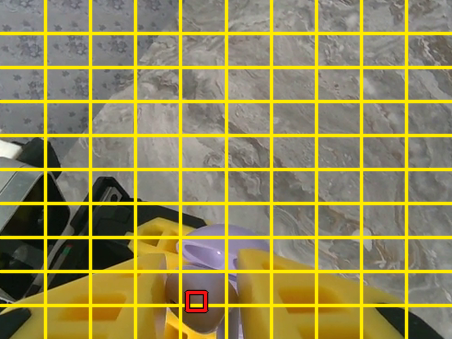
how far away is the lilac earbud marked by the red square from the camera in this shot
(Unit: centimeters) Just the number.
8.5

